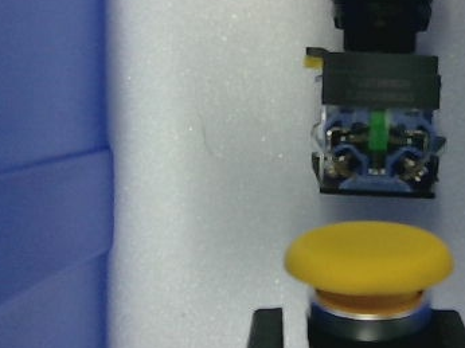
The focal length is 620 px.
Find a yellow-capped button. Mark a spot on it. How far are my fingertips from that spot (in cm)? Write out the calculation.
Where the fingertips would meet: pixel (364, 345), depth: about 16.0 cm
Yellow-capped button: pixel (362, 257), depth: about 14.4 cm
Forward = object depth - fingertip depth = 14.4 - 16.0 = -1.6 cm
Right of the fingertips: about -0.2 cm
Down from the fingertips: about -2.6 cm
Straight-line distance = sqrt(forward^2 + right^2 + down^2) = sqrt((-1.6)^2 + (-0.2)^2 + (-2.6)^2) = 3.1 cm
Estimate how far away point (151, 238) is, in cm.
22.5
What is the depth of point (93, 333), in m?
0.209
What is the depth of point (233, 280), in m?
0.224
